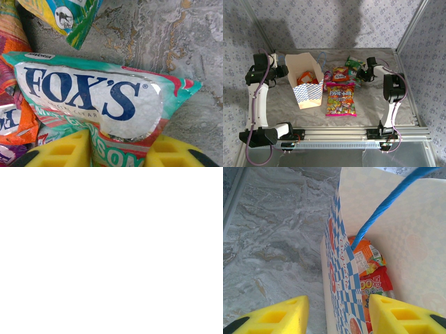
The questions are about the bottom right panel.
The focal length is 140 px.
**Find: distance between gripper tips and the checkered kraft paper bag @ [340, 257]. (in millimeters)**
Close to 67 millimeters.

